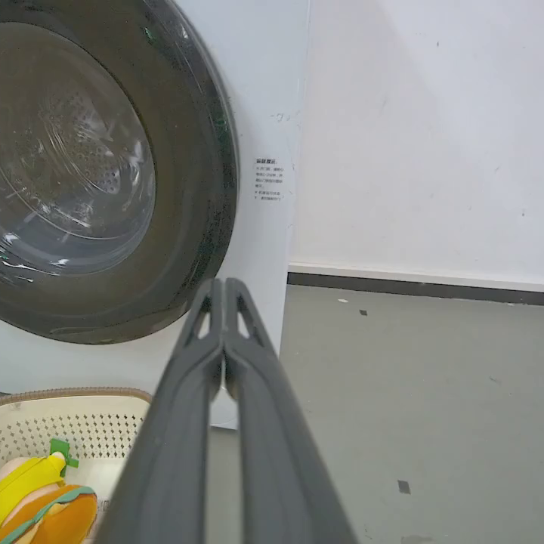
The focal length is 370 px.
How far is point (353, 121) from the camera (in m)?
0.828
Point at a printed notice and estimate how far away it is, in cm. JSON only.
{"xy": [270, 172], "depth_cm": 39.6}
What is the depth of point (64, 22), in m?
0.346
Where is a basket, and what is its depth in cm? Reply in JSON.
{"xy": [92, 418], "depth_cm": 57.4}
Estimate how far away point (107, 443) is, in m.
0.593
